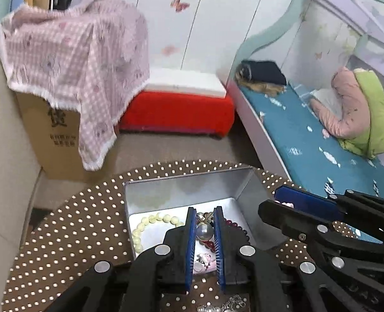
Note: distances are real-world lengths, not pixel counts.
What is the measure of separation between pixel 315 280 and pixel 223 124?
4.424 ft

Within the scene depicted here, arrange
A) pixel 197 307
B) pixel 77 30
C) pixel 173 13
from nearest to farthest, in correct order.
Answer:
pixel 197 307 → pixel 77 30 → pixel 173 13

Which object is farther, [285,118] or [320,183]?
[285,118]

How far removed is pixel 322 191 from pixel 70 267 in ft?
2.944

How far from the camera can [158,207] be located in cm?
22.1

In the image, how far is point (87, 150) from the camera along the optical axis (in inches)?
25.26

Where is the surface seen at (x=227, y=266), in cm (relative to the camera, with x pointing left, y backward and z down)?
(-1.4, -7.0, 4.5)

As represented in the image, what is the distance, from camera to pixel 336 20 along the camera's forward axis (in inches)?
40.31

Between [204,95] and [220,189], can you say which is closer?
[220,189]

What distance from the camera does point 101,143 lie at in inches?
27.14

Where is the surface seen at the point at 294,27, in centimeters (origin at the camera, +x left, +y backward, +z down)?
(-78.0, -113.9, -102.6)

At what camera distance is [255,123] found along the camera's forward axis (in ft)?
3.511

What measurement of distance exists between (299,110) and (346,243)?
4.551ft

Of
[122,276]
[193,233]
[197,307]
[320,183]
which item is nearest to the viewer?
[122,276]

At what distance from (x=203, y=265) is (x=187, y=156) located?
3.698 ft

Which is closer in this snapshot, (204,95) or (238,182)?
(238,182)

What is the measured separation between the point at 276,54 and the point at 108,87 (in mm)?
1305

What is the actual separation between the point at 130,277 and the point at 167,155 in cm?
123.4

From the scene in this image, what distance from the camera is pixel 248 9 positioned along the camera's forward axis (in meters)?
1.058

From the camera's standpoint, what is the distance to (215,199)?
249 millimetres

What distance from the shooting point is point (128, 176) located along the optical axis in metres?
0.256

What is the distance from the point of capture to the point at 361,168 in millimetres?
931

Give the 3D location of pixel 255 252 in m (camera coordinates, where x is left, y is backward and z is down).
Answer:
(-0.027, -0.073, 0.041)
